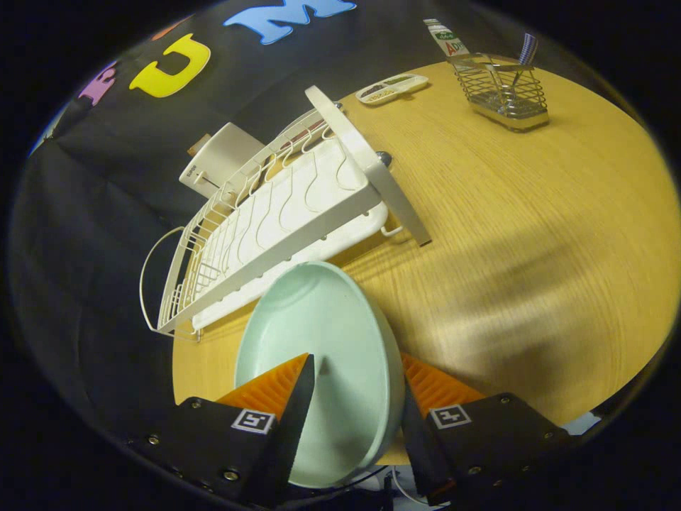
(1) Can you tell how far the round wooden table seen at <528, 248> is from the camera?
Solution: It's roughly 4.2 inches from the lens.
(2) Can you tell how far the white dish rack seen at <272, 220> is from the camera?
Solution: It's roughly 12.3 inches from the lens.
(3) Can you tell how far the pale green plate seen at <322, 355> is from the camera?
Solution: It's roughly 5.9 inches from the lens.
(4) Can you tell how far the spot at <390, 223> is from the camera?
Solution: It's roughly 7.5 inches from the lens.
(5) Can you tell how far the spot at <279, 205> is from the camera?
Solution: It's roughly 12.8 inches from the lens.
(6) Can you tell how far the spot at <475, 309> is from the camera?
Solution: It's roughly 4.5 inches from the lens.
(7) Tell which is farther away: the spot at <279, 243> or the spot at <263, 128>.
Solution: The spot at <263, 128> is more distant.
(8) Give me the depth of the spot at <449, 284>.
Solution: It's roughly 5.2 inches from the lens.
